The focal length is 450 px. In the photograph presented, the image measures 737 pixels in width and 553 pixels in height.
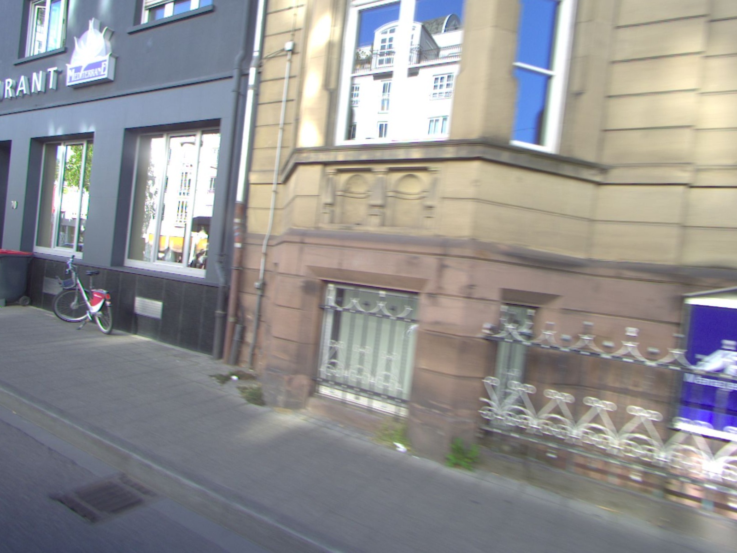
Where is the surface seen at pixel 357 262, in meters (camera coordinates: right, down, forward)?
(-0.11, -0.13, 4.29)

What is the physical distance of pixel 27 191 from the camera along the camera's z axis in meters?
9.37

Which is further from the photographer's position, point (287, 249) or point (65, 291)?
point (65, 291)

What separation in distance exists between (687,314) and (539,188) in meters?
1.56

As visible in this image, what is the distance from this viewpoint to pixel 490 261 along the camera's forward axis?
388 centimetres

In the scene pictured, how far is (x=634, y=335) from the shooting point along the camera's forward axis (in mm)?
3412

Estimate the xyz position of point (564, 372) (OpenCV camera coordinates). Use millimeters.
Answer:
(1734, 825, 4115)

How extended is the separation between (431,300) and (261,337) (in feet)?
9.50

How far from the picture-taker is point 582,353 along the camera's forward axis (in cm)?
354

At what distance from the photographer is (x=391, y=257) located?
4.16 metres

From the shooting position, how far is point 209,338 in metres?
6.48

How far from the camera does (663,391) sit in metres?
3.92

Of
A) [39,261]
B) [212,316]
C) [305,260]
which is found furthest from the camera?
[39,261]

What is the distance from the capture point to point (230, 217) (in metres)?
6.41

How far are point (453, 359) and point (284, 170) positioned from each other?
3223 mm

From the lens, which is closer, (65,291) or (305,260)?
(305,260)

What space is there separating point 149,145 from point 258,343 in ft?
15.7

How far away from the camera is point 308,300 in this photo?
4619 mm

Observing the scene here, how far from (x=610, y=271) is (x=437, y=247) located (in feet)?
5.19

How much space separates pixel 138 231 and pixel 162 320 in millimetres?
2258

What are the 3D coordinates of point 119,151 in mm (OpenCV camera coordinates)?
(-4352, -2102, 7778)

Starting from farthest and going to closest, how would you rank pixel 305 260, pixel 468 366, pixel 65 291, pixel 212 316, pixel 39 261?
pixel 39 261, pixel 65 291, pixel 212 316, pixel 305 260, pixel 468 366

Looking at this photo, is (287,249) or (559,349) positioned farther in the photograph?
(287,249)
